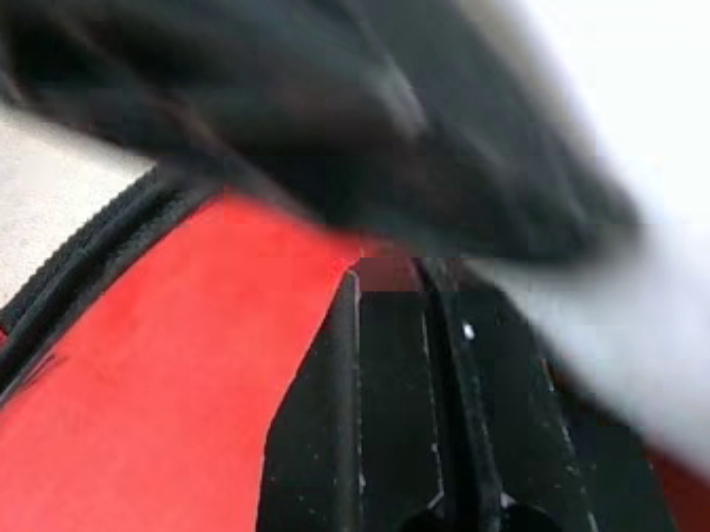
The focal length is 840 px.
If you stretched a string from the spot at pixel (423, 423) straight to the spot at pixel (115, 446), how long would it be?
The distance separating the spot at pixel (423, 423) and the spot at pixel (115, 446) is roughly 5.0 cm.
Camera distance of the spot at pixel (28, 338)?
The camera is separated from the spot at pixel (28, 338) by 11.1 cm.
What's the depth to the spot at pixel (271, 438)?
In this image, the depth of the spot at pixel (271, 438) is roughly 7.0 cm.
